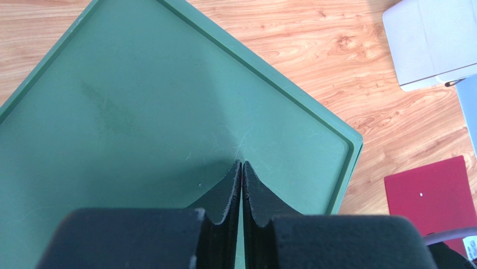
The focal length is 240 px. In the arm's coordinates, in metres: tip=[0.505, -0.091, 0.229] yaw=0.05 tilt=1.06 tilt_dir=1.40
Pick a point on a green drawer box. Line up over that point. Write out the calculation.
Green drawer box: at (140, 100)
Spot straight below the gripper: (240, 168)
Gap right in the picture ≈ -0.060 m
Gap up in the picture ≈ 0.035 m
Picture right, in the arm's axes = (cos(yaw), sin(yaw)) = (cos(0.05), sin(0.05)) = (0.999, 0.050)
Picture up, in the arm's axes = (-sin(yaw), cos(yaw)) = (-0.050, 0.999)
Move = gap right × picture right + gap up × picture up = -0.060 × (0.999, 0.050) + 0.035 × (-0.050, 0.999) = (-0.062, 0.032) m
New position = tip + move = (0.505, -0.091) + (-0.062, 0.032) = (0.443, -0.059) m
Length of the move = √((-0.062)² + 0.032²) = 0.070 m
Lined up already (within 0.02 m)? 0.070 ≥ 0.02, so no
